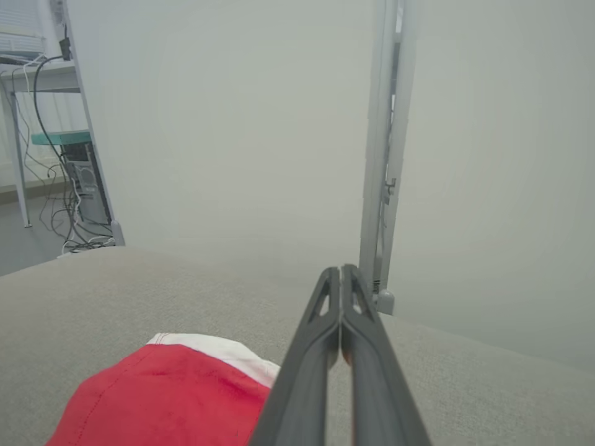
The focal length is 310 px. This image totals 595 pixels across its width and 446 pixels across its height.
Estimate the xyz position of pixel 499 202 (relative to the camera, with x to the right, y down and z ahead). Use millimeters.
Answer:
(345, -36, 483)

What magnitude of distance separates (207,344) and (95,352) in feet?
0.530

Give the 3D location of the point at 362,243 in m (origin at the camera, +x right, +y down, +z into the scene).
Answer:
(0.142, 0.046, 0.659)

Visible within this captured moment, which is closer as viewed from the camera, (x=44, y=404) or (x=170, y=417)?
(x=170, y=417)

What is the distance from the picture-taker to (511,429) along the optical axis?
23.2 centimetres

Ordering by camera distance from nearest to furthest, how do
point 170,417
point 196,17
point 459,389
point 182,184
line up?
point 170,417
point 459,389
point 196,17
point 182,184

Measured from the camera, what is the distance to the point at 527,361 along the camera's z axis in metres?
0.310

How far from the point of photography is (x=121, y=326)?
0.395 m

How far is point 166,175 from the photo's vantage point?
93.8 centimetres

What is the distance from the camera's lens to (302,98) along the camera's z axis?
2.052ft

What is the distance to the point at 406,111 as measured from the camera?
20.87 inches

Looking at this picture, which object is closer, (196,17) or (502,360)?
(502,360)

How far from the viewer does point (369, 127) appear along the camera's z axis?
57.2 cm

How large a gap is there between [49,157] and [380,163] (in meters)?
2.001

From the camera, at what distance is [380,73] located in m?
0.534

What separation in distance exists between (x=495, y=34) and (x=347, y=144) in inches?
11.83

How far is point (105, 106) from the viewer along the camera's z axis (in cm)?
98.4

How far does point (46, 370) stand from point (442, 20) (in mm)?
691

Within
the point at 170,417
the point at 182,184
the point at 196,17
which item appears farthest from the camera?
the point at 182,184

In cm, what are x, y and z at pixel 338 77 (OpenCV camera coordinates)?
(7.7, -27.8, 57.4)

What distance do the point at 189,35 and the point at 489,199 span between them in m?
0.736

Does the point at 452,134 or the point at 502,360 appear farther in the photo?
the point at 452,134

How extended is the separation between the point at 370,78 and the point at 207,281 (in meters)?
0.452
